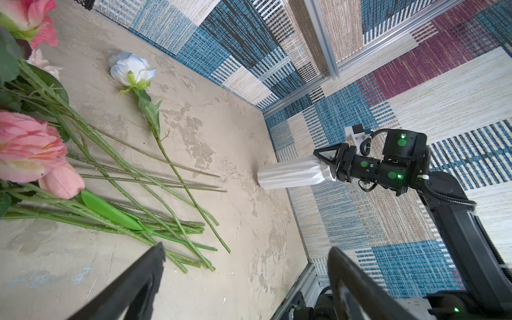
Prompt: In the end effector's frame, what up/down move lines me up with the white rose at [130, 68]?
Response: 7 centimetres up

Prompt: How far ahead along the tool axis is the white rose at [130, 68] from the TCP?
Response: approximately 32 centimetres

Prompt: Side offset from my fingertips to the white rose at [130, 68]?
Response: 21 centimetres left

